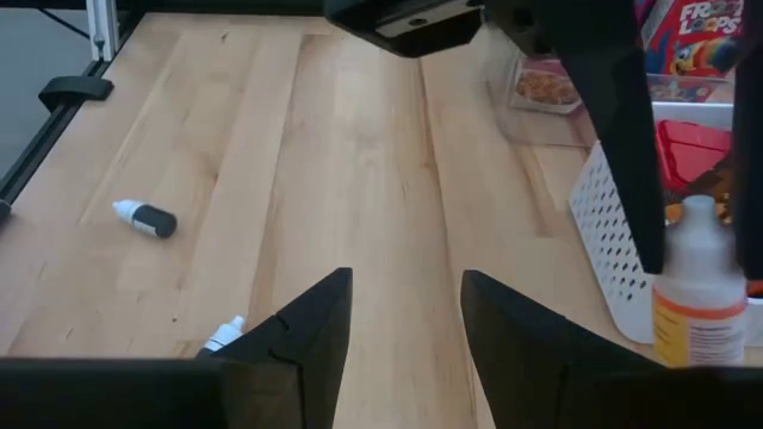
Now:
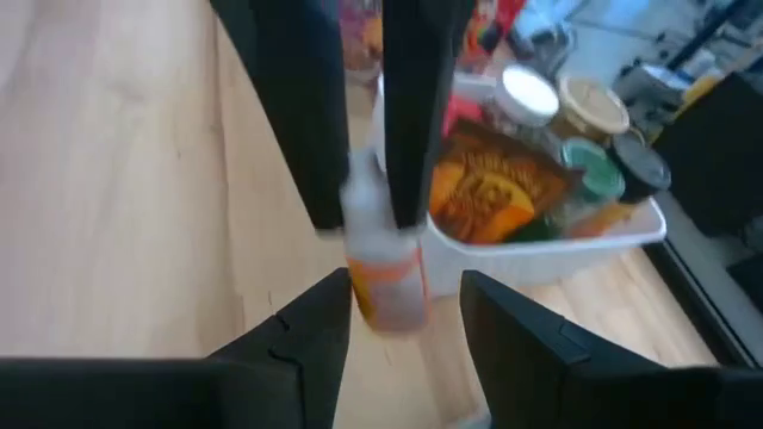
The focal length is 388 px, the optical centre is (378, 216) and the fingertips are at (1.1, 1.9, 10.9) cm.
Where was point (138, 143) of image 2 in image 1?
[371, 179]
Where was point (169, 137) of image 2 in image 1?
[395, 172]
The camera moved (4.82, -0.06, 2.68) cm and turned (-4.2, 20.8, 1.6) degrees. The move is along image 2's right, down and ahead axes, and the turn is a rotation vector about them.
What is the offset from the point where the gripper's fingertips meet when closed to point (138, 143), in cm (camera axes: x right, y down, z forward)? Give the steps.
Same point in image 1: (371, 179)
Lens distortion: small
With the camera's turn undone = (371, 179) rotated by (4.2, -20.8, -1.6) degrees = (220, 148)
Parallax in x = 220 - 138 = 82 px
Pixels from centre = 220 - 378 = -158 px
Depth = (focal length * move right - pixels from centre * move ahead) / parallax = (388 * 4.82 - (-158) * 2.68) / 82 = (1870.16 - (-423.44)) / 82 = 2293.6 / 82 = 28.0 cm
Right of the camera ≈ -17.5 cm
Down from the camera ≈ -5.3 cm
From the fingertips = (right, down, depth) - fingertips = (-17.5, -5.3, 28.0) - (1.1, 1.9, 10.9) = (-18.6, -7.2, 17.1) cm
If I closed now, would that point be between the fingertips? no
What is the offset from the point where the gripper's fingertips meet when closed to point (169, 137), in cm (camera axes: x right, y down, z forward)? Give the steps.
Same point in image 1: (395, 172)
Lens distortion: small
With the camera's turn undone = (395, 172) rotated by (4.2, -20.8, -1.6) degrees = (247, 141)
Parallax in x = 247 - 169 = 78 px
Pixels from centre = 247 - 378 = -131 px
Depth = (focal length * move right - pixels from centre * move ahead) / parallax = (388 * 4.82 - (-131) * 2.68) / 78 = (1870.16 - (-351.08)) / 78 = 2221.24 / 78 = 28.5 cm
Right of the camera = (x - centre x) * depth / focal length = (169 - 378) * 28.5 / 388 = -15.4 cm
Down from the camera = (y - centre y) * depth / focal length = (137 - 216) * 28.5 / 388 = -5.8 cm
From the fingertips = (right, down, depth) - fingertips = (-15.4, -5.8, 28.5) - (1.1, 1.9, 10.9) = (-16.5, -7.7, 17.6) cm
If I closed now, would that point be between the fingertips? no
